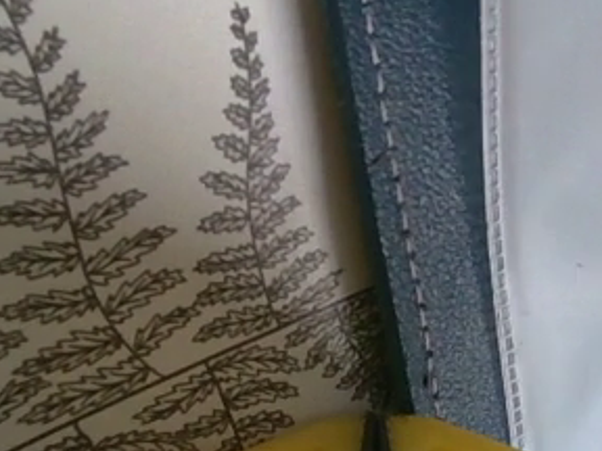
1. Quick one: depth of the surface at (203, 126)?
7.7 cm.
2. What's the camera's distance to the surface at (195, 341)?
8.3 cm.
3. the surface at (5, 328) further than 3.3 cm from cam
Yep.
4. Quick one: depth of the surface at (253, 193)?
8.2 cm.
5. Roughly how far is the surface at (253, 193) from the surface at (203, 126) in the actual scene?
0.9 cm.
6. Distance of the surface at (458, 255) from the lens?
8.8 cm.
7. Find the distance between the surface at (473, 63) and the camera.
8.2 cm.
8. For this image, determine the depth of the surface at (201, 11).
7.4 cm.
